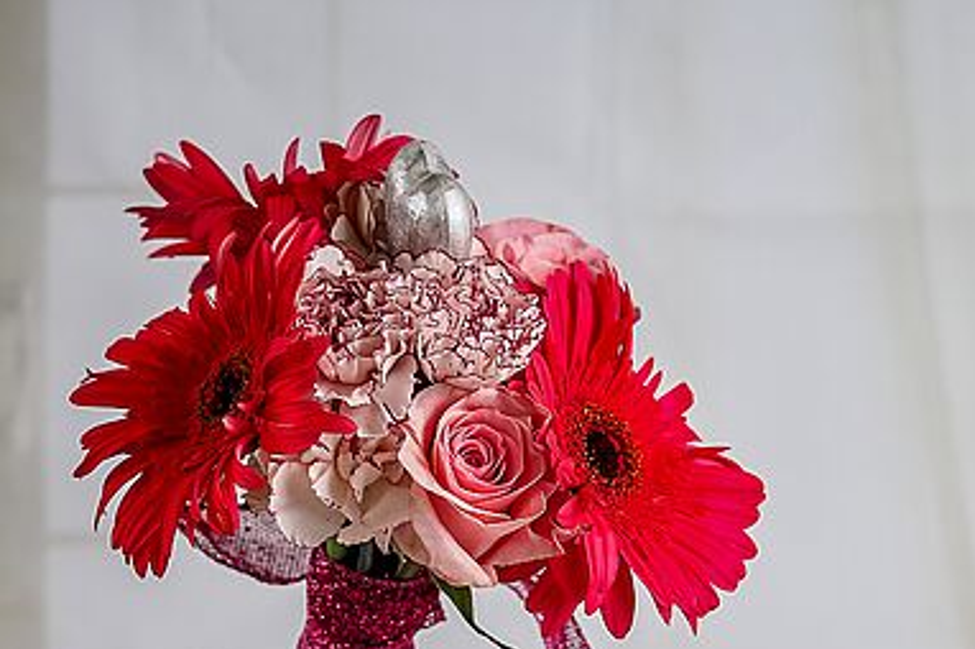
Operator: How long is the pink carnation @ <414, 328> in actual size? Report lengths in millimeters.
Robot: approximately 76 mm
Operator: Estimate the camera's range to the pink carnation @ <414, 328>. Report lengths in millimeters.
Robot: approximately 1021 mm
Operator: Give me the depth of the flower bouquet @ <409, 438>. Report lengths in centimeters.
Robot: approximately 101.7 cm
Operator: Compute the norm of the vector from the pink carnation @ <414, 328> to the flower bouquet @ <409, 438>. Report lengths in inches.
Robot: approximately 1.4 in
